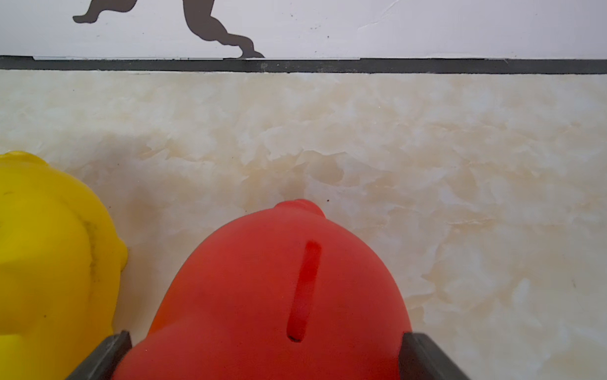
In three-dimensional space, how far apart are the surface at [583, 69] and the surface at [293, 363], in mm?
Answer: Looks like 384 mm.
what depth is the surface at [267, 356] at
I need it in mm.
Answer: About 92 mm.
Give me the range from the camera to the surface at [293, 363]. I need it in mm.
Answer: Around 92 mm.
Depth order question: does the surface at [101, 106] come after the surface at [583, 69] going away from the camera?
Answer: No
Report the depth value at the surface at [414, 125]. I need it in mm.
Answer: About 284 mm from the camera.
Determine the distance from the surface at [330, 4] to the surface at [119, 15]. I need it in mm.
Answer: I'd say 212 mm.
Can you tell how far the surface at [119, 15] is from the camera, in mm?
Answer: It's about 306 mm away.
